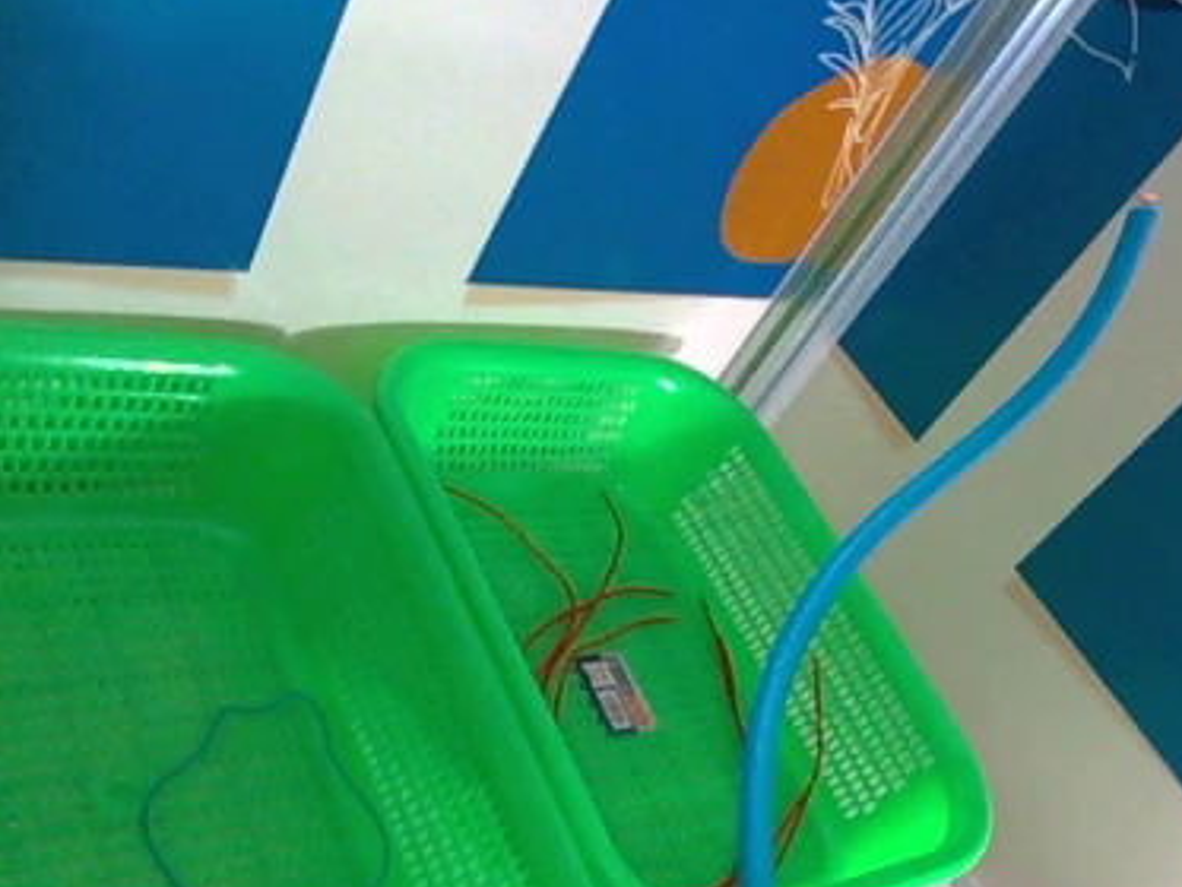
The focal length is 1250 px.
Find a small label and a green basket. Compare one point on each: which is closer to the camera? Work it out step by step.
Small label: at (606, 670), depth ≈ 72.4 cm
Green basket: at (163, 856), depth ≈ 52.0 cm
Compare the depths: 52.0 < 72.4
Closer to the camera: green basket
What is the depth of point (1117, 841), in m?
0.786
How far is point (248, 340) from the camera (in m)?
0.631
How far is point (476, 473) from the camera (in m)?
0.756
